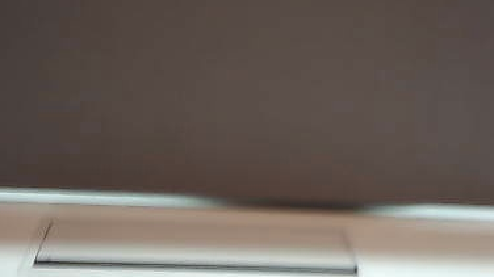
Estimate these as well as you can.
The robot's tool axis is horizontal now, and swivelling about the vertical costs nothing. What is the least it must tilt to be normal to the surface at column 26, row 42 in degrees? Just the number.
2
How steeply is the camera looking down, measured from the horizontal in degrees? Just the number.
24
